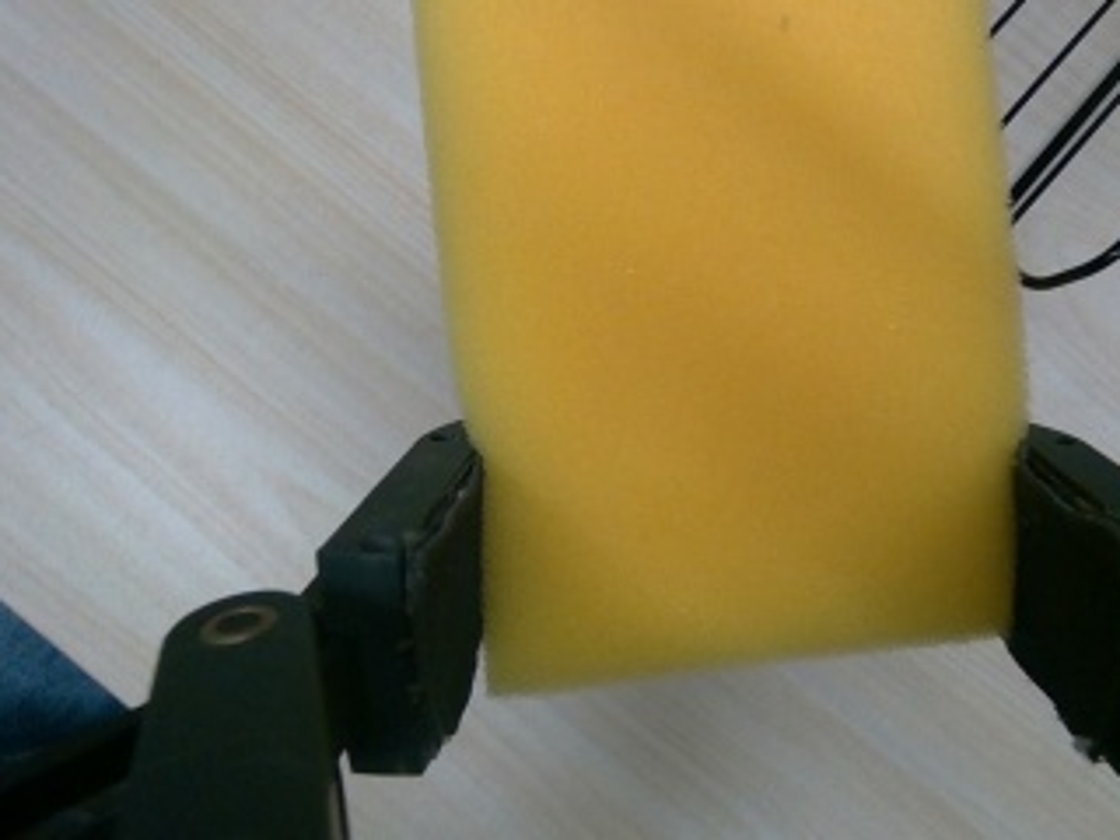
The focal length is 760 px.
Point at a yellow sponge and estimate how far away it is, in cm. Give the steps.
Location: (719, 173)
Opposite edges: (454, 348), (1014, 286)
Size in pixels = √((1014 − 454)² + (348 − 286)²) = 563 px
True size ≈ 6.8 cm
Depth = focal length × true size ÷ size in pixels = 760 × 6.8 ÷ 563 = 9.2 cm
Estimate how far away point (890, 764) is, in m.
0.200
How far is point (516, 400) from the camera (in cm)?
8.9
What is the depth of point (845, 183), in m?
0.089
